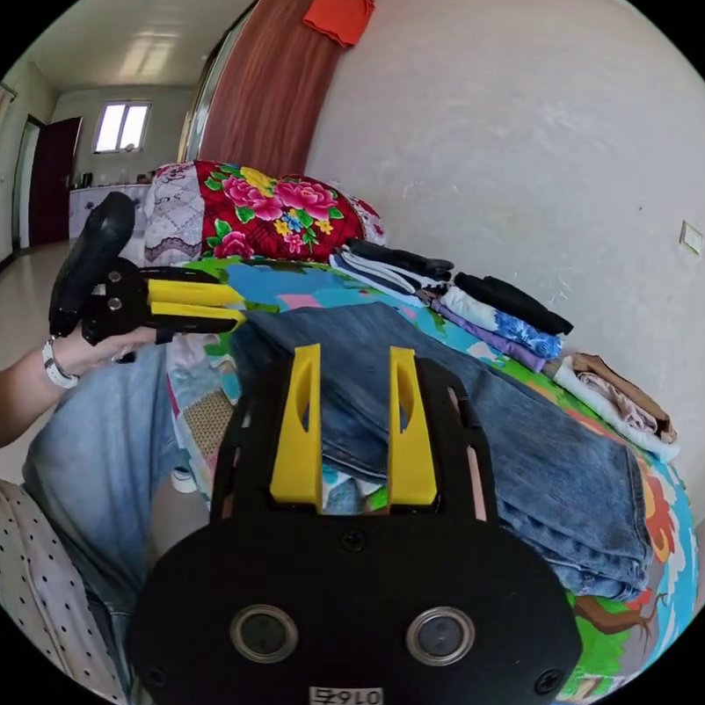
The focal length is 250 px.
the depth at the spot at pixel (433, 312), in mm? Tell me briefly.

The estimated depth of the spot at pixel (433, 312) from the camera is 852 millimeters.

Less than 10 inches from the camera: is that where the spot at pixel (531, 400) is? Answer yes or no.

no

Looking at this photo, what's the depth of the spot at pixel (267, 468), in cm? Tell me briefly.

The z-distance from the camera to the spot at pixel (267, 468) is 6.5 centimeters.

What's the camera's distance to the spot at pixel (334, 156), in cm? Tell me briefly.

The spot at pixel (334, 156) appears at a camera distance of 141.2 centimeters.

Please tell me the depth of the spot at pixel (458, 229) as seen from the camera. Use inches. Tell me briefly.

The camera sees the spot at pixel (458, 229) at a depth of 42.4 inches.

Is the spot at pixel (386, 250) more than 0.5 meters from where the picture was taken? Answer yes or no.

yes

